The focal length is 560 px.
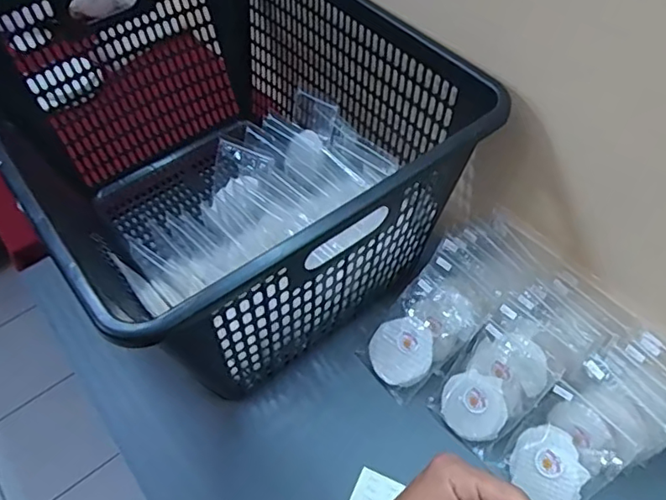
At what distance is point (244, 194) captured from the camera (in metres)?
0.754

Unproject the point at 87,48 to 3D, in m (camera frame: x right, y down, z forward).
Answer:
(-0.343, -0.283, 0.796)

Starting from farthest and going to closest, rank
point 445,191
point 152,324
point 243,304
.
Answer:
1. point 445,191
2. point 243,304
3. point 152,324

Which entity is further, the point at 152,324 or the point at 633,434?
the point at 633,434

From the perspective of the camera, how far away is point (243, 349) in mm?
563

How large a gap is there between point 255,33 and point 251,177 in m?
0.255

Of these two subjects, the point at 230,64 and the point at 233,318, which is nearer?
the point at 233,318

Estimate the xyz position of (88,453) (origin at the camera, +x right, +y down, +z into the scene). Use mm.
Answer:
(-662, 551, 1567)

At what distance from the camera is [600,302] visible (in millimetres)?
599

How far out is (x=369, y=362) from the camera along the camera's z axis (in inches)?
27.79

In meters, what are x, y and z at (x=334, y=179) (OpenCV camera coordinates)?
(0.003, -0.094, 0.752)

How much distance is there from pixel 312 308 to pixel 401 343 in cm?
15.7

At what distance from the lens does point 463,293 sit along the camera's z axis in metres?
0.663

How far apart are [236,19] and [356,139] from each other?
28.5 cm

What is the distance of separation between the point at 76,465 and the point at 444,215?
1.323 metres

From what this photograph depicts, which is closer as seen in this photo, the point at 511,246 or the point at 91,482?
the point at 511,246

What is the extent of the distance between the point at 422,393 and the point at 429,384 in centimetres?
1.5

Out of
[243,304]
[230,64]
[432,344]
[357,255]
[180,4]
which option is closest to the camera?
[243,304]

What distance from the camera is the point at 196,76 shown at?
90.1cm

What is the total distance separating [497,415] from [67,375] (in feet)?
4.834

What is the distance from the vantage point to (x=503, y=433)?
0.623m

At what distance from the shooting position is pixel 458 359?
664mm

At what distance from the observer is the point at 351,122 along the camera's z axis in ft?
2.515
